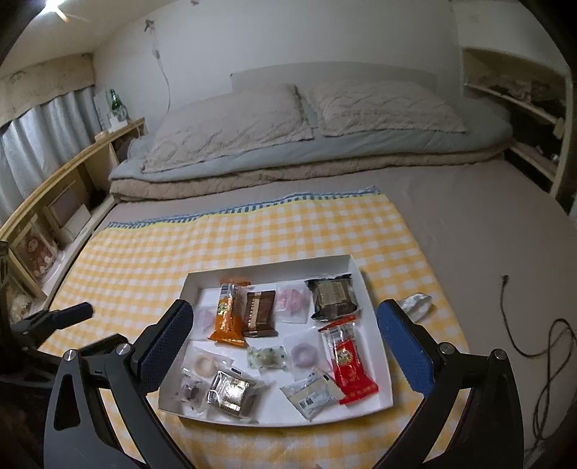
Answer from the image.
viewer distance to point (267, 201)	659 mm
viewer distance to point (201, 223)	576 mm
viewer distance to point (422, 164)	688 mm
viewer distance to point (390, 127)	680 mm
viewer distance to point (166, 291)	427 mm
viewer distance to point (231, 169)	726 mm
